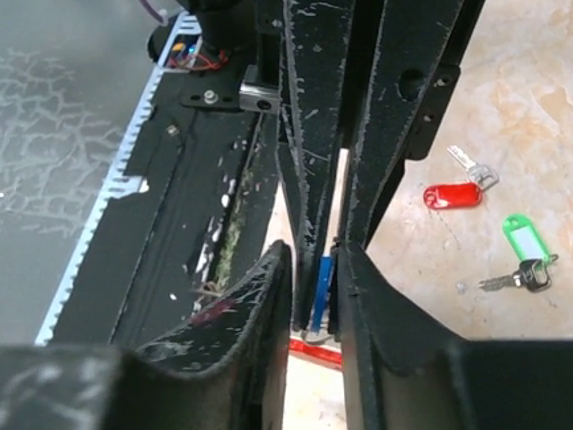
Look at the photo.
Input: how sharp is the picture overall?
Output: a bit soft, with the nearest parts blurry
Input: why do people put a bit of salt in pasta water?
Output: it seasons the pasta while it cooks.
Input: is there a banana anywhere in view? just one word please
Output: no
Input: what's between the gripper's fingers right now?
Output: there's a thin blue item between the fingertips, probably a key tag seen edge-on.
Input: What's the depth to the spot at <93, 249> (cm)? Answer in JSON.
Output: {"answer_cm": 47.1}
Input: How far does the blue key at pixel <320, 289> lie from the point of view of this shot (cm)? Answer in JSON.
Output: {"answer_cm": 15.0}
Input: How far from the camera would you say the red key at pixel <453, 195> is (cm)? Answer in JSON.
Output: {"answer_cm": 42.4}
